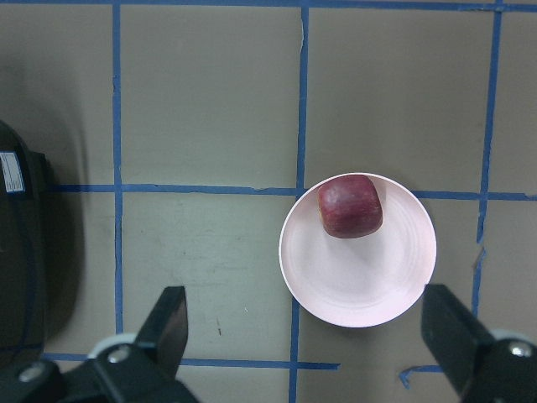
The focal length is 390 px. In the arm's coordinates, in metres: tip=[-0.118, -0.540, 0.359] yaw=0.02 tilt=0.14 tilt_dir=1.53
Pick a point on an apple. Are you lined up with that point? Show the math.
Apple: at (347, 199)
Going straight down, the gripper lands at: (288, 213)
Offset right in the picture: about 0.065 m
Offset up in the picture: about 0.020 m
Picture right, in the arm's axes = (cos(yaw), sin(yaw)) = (cos(0.02), sin(0.02)) = (1.000, 0.020)
Picture up, in the arm's axes = (-sin(yaw), cos(yaw)) = (-0.020, 1.000)
Move = offset right * picture right + offset up * picture up = 0.065 * (1.000, 0.020) + 0.020 * (-0.020, 1.000) = (0.065, 0.021) m
Target = tip + move = (-0.118, -0.540) + (0.065, 0.021) = (-0.053, -0.519) m
Length of the move = sqrt(0.065^2 + 0.021^2) = 0.068 m
Lined up (within 0.02 m)? 0.068 >= 0.02, so no
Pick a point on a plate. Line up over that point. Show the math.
Plate: at (358, 281)
Going straight down, the gripper lands at: (288, 213)
Offset right in the picture: about 0.091 m
Offset up in the picture: about -0.095 m
Picture right, in the arm's axes = (cos(yaw), sin(yaw)) = (cos(0.02), sin(0.02)) = (1.000, 0.020)
Picture up, in the arm's axes = (-sin(yaw), cos(yaw)) = (-0.020, 1.000)
Move = offset right * picture right + offset up * picture up = 0.091 * (1.000, 0.020) + (-0.095) * (-0.020, 1.000) = (0.093, -0.093) m
Target = tip + move = (-0.118, -0.540) + (0.093, -0.093) = (-0.025, -0.633) m
Length of the move = sqrt(0.093^2 + (-0.093)^2) = 0.132 m
Lined up to begin with (within 0.02 m)? 0.132 >= 0.02, so no
